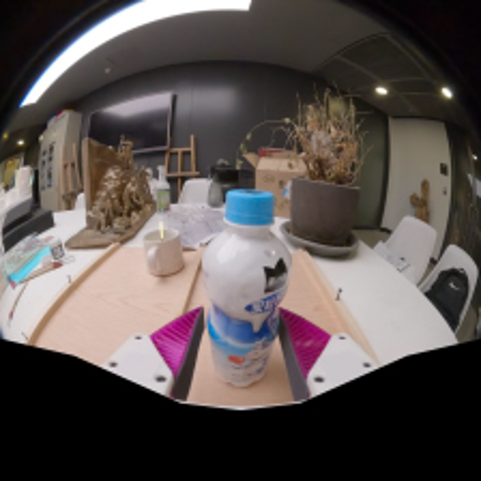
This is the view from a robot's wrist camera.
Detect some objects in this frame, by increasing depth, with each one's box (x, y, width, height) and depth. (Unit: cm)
- wooden tray: [30, 247, 346, 161]; 28.2 cm
- white mug: [144, 230, 41, 45]; 35.4 cm
- gray plant pot: [290, 178, 71, 69]; 46.8 cm
- bronze sculpture: [67, 137, 88, 112]; 63.3 cm
- cardboard box: [256, 157, 51, 62]; 79.3 cm
- white chair: [178, 178, 32, 26]; 185.1 cm
- black television: [88, 92, 86, 60]; 190.0 cm
- wooden easel: [165, 135, 35, 63]; 232.2 cm

